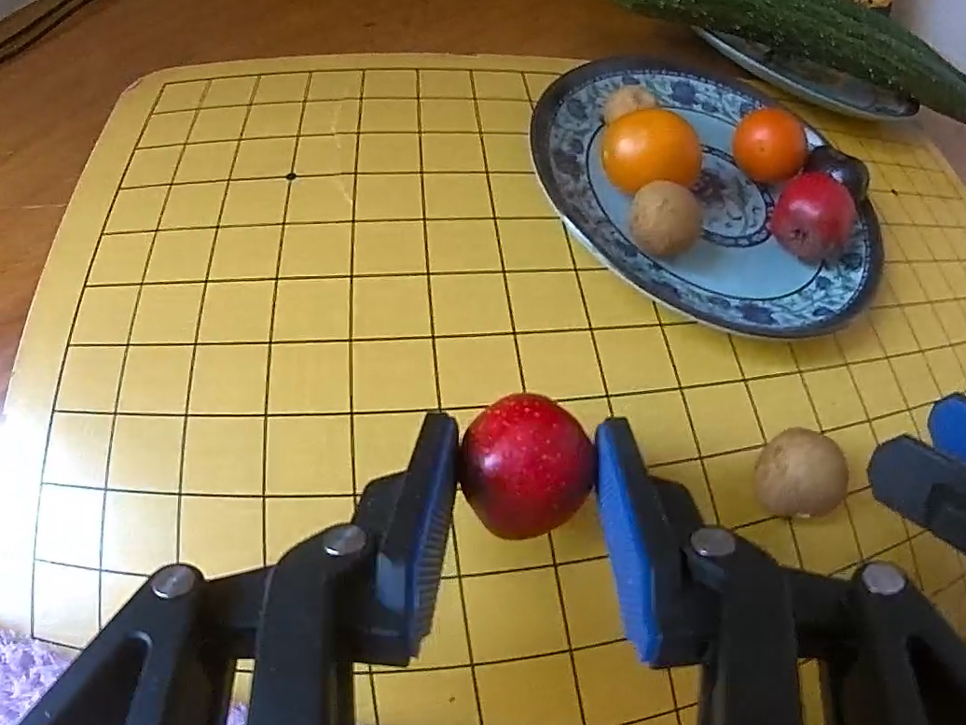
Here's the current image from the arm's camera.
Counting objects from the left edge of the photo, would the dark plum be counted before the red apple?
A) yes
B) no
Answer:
B
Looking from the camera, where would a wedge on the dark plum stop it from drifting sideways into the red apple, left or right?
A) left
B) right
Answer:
A
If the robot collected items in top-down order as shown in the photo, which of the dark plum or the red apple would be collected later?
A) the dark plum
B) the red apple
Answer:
B
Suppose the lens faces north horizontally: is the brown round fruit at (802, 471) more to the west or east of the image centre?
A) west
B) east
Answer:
B
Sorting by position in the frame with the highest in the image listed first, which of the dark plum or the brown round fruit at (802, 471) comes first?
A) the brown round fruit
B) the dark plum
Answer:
B
